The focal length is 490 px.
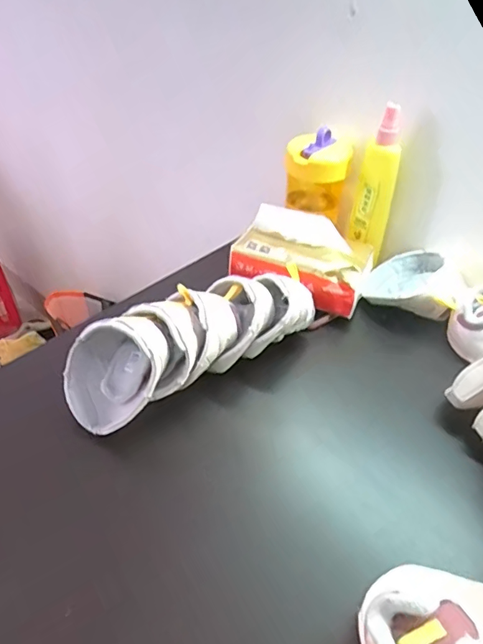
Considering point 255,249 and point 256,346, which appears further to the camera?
point 255,249

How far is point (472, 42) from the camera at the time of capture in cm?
63.4

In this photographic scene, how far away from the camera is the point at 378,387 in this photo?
1.691 ft

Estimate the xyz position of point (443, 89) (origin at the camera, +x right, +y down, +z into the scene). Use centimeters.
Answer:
(27.5, -31.6, 66.9)

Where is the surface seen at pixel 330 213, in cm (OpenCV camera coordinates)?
(11.7, -14.2, 64.4)

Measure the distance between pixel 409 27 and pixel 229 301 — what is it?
41.3 cm

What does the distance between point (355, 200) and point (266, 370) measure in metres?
0.250

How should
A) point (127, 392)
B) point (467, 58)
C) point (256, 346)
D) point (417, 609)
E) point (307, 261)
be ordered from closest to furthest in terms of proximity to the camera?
point (417, 609) → point (127, 392) → point (256, 346) → point (307, 261) → point (467, 58)

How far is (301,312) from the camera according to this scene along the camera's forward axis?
51.0cm

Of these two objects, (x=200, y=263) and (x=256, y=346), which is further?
(x=200, y=263)

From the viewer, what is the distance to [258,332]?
1.601 ft

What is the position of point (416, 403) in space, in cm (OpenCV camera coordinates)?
(17.8, 8.3, 50.1)

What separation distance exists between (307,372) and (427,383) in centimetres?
12.9

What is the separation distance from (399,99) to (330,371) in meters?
0.404

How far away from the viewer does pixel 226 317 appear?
19.24 inches

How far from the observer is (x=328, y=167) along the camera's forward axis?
1.929 ft

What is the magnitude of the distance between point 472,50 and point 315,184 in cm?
27.5

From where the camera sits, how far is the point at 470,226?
73.6 cm

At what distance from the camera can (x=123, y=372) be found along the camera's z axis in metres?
0.461

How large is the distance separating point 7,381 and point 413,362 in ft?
1.397

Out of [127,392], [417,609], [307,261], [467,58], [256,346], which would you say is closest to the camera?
[417,609]

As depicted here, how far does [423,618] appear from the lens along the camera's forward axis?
0.299 metres

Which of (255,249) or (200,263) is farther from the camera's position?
(200,263)
